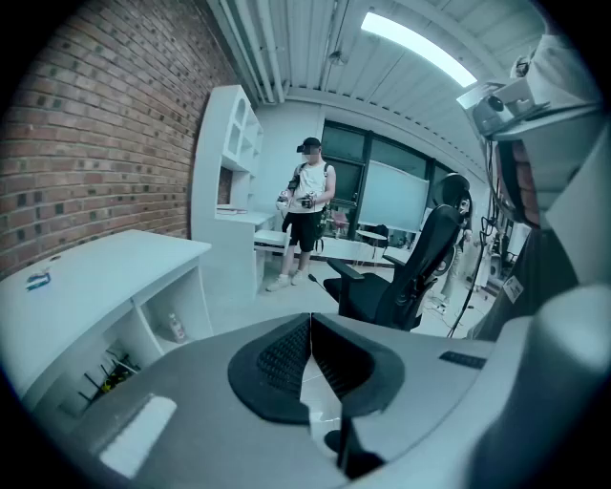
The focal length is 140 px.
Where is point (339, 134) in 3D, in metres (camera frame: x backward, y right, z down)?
(-2.310, 0.591, -2.056)

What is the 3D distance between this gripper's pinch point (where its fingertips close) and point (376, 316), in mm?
615

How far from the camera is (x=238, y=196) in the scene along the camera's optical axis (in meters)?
1.654

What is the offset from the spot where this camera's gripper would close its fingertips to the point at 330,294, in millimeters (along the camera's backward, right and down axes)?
(-767, 136, 275)

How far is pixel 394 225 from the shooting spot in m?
2.735

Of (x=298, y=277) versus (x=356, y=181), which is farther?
(x=356, y=181)

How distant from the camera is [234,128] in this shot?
98.1 centimetres

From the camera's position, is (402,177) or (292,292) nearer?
(292,292)

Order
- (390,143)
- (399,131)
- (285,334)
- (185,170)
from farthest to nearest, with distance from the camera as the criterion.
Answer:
1. (390,143)
2. (399,131)
3. (185,170)
4. (285,334)

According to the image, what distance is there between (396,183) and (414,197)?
1.840 ft

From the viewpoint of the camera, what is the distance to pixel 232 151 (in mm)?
1100

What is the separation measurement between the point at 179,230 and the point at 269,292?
103.8 centimetres

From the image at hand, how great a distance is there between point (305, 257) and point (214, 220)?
103.7cm

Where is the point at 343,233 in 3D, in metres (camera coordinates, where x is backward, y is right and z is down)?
(-2.735, 0.681, -0.183)

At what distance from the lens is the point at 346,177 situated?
2.507 meters

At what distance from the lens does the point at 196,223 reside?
103.5 cm

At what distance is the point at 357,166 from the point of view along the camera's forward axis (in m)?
2.470

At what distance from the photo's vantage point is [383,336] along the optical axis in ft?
0.213

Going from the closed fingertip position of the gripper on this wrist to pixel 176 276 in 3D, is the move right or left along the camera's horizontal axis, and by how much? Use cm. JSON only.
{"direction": "left", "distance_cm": 45.6}

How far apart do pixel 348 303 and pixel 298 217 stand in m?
1.024

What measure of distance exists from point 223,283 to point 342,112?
306.7 centimetres

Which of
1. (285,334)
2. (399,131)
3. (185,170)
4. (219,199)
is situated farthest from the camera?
(399,131)

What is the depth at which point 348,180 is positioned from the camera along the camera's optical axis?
2.523 m

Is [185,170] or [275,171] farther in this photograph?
[275,171]

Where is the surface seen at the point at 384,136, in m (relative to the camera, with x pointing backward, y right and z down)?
(-2.304, 1.531, -2.151)

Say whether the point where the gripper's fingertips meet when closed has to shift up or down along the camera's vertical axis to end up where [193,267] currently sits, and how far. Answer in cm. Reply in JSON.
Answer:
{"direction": "down", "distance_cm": 5.0}

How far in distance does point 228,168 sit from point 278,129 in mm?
1191
